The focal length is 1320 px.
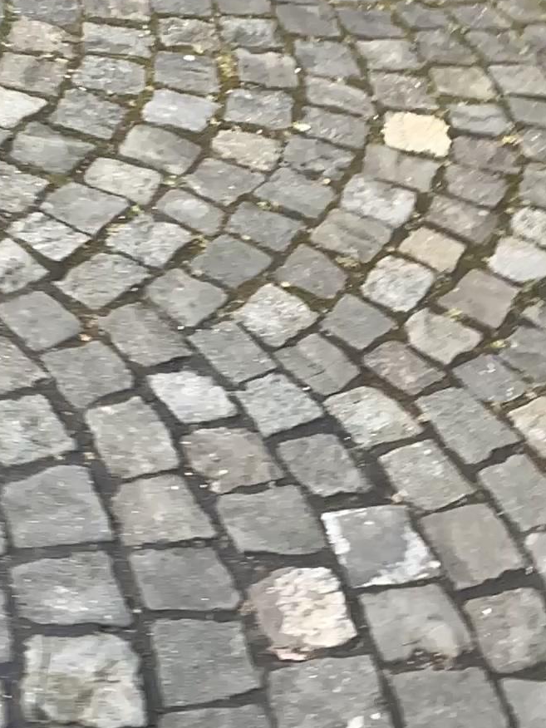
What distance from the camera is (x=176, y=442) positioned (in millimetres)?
1370

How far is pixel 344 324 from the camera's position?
1585 mm

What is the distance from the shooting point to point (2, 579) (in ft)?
3.90

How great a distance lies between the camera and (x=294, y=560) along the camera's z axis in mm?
1279

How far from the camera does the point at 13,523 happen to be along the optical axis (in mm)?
1242

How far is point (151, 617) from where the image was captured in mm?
1191

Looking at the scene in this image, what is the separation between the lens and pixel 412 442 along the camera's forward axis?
4.74 ft

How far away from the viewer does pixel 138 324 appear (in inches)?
59.3

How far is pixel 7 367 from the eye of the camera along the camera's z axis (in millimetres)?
1402
